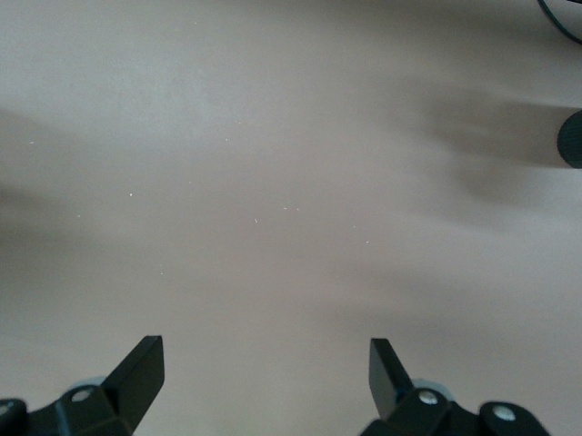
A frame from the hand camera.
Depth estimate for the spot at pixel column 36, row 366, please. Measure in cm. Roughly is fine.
The spot at pixel column 36, row 366 sits about 66 cm away.
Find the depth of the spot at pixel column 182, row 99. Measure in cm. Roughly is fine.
Depth: 58 cm.
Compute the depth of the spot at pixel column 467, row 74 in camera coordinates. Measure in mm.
Maybe 556 mm.
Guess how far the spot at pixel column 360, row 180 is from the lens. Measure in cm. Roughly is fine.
The camera is 59 cm from the spot at pixel column 360, row 180.
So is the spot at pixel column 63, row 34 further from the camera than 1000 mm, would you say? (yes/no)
no
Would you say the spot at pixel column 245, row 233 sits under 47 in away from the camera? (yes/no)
yes
